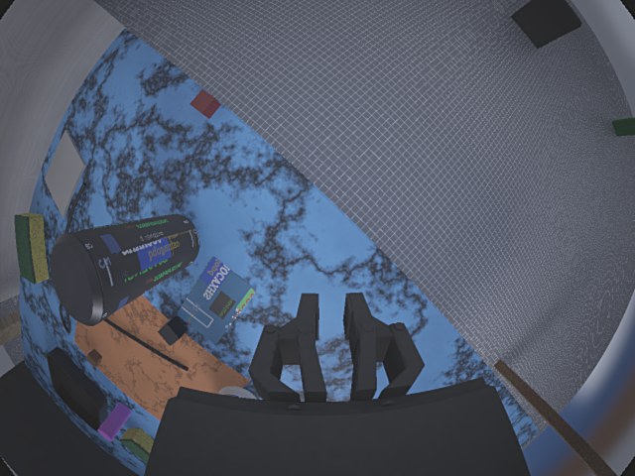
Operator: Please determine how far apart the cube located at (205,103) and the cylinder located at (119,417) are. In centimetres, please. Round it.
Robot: 48 cm.
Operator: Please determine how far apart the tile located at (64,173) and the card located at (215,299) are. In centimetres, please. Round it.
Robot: 28 cm.
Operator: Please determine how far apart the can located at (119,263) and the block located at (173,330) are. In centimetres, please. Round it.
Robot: 14 cm.
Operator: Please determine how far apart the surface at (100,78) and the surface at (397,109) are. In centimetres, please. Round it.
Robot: 93 cm.
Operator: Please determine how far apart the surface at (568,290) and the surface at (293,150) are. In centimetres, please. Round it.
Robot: 202 cm.
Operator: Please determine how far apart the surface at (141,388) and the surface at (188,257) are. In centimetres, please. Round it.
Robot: 27 cm.
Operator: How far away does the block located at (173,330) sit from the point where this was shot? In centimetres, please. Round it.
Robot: 20 cm.
